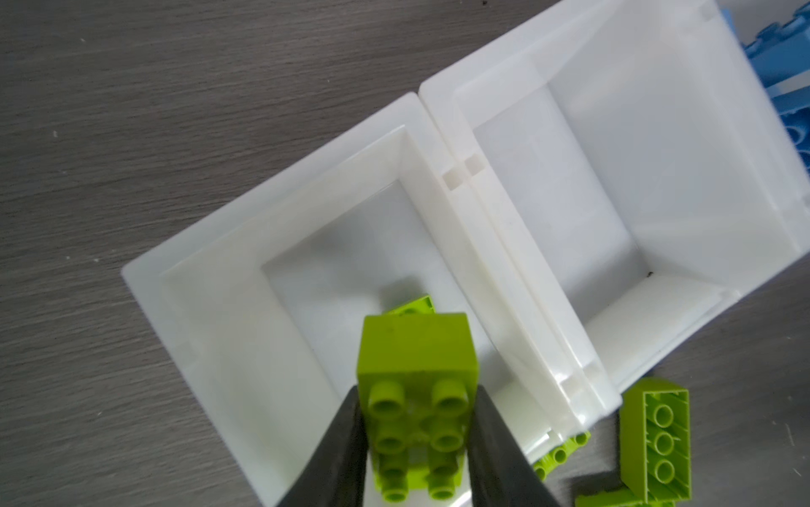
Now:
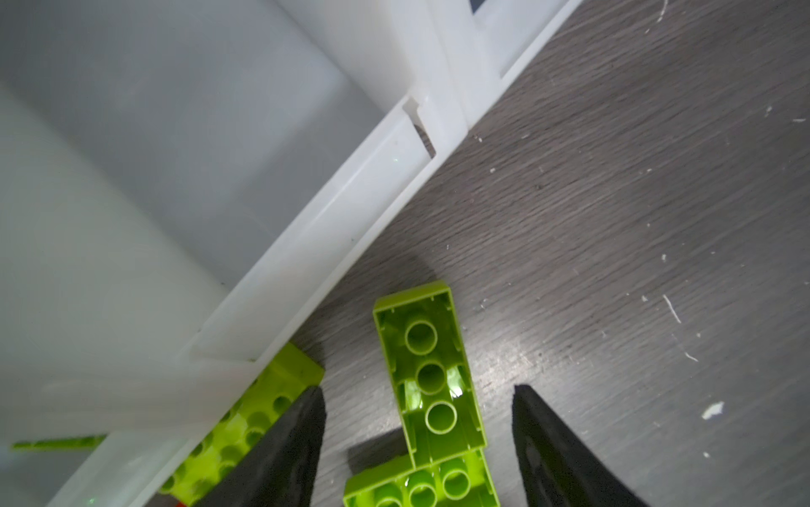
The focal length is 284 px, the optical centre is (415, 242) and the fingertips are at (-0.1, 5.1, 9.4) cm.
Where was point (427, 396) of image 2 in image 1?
[659, 455]
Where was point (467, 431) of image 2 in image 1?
[678, 485]
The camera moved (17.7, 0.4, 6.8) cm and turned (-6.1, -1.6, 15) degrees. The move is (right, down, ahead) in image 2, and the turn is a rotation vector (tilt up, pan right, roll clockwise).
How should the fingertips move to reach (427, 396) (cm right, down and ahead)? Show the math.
Match in image 1: (659, 455)
Lens distortion: small
Without the rotation = (659, 455) rotated by (6.1, 1.6, -15) degrees = (700, 349)
Parallax in x = 700 - 427 = 273 px
Pixels from centre = 700 - 415 = 285 px
Depth = (focal length * move right - pixels from centre * move ahead) / parallax = (284 * 17.7 - 285 * 6.8) / 273 = (5026.8 - 1938) / 273 = 3088.8 / 273 = 11.3 cm
Right of the camera: about 0.5 cm
Down from the camera: about 5.8 cm
Offset = (right, down, depth) - fingertips = (0.5, 5.8, 11.3) - (-0.1, 5.1, 9.4) = (0.6, 0.7, 1.9) cm
Between the fingers? maybe
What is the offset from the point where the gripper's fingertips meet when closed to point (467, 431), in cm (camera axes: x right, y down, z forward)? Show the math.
Match in image 1: (678, 485)
Lens distortion: small
Without the rotation = (678, 485) rotated by (6.1, 1.6, -15) degrees = (723, 371)
Parallax in x = 723 - 467 = 256 px
Pixels from centre = 723 - 415 = 308 px
Depth = (focal length * move right - pixels from centre * move ahead) / parallax = (284 * 17.7 - 308 * 6.8) / 256 = (5026.8 - 2094.4) / 256 = 2932.4 / 256 = 11.5 cm
Right of the camera: about 2.1 cm
Down from the camera: about 7.2 cm
Offset = (right, down, depth) - fingertips = (2.1, 7.2, 11.5) - (-0.1, 5.1, 9.4) = (2.2, 2.1, 2.1) cm
Between the fingers? no
